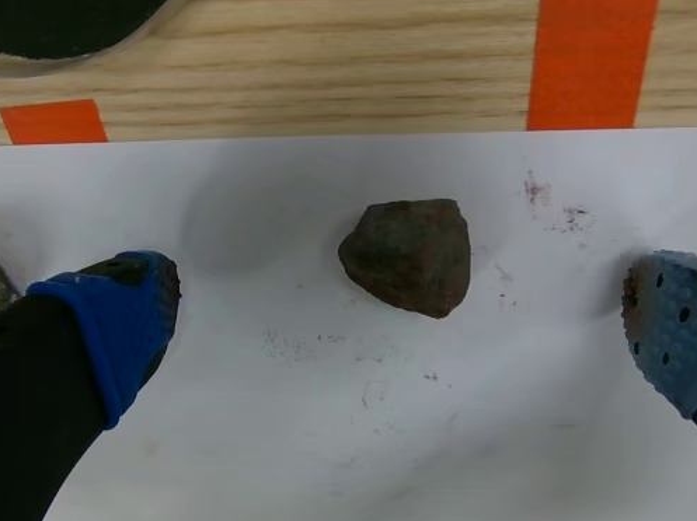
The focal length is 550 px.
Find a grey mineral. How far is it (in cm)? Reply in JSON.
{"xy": [408, 252], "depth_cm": 9.5}
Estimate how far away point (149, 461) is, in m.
0.151
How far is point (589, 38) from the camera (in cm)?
9.8
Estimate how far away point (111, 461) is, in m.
0.152
